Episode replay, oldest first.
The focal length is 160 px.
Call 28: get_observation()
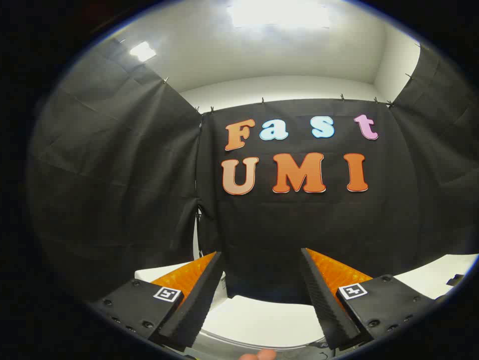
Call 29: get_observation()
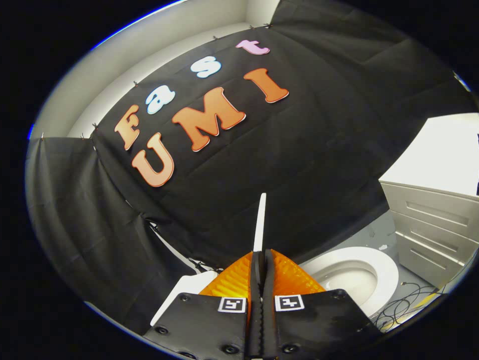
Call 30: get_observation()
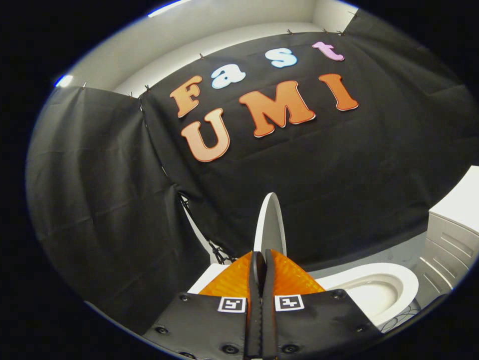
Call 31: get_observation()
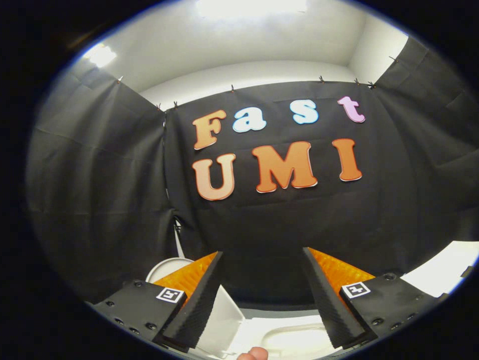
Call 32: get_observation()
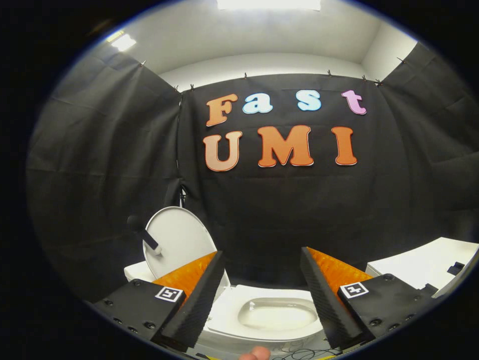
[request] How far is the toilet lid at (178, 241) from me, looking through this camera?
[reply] about 0.54 m
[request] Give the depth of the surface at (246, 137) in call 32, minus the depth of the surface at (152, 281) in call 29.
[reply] 0.43 m
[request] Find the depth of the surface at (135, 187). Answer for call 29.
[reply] about 1.13 m
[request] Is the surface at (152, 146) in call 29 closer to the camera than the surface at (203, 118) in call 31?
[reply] yes
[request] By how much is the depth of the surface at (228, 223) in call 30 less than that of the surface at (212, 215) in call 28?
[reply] 0.23 m
